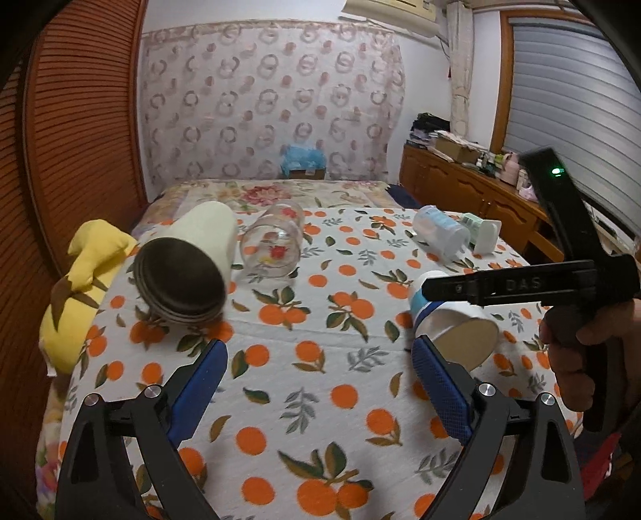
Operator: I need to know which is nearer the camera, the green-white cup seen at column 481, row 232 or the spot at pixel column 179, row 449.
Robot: the spot at pixel column 179, row 449
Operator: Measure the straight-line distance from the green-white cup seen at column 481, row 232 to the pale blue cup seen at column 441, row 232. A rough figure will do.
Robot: 4 inches
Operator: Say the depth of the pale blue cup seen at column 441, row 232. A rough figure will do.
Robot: 12 inches
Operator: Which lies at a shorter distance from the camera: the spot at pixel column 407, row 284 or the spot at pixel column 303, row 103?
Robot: the spot at pixel column 407, row 284
